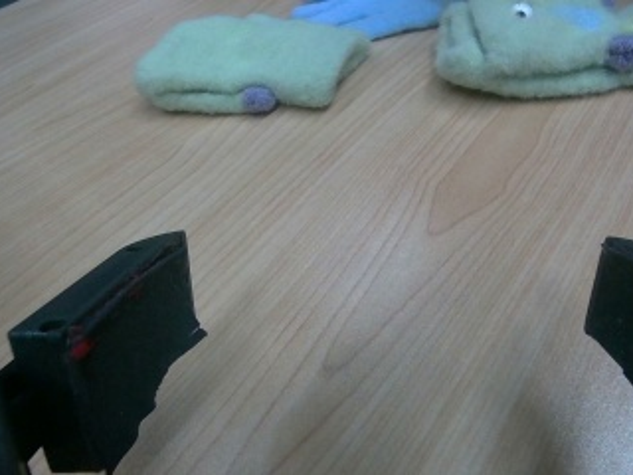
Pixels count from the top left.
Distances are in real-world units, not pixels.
Input: The point at (24,359) and the point at (248,414): distance? Roughly is fine.
Output: 7 centimetres.
Input: Any idea how far the point at (386,151) is from the point at (179,218)? Roughly is fine.
Output: 9 centimetres.
Input: Give the depth of the point at (206,446) relative to the camera. Roughly is fine.
Output: 12 centimetres.
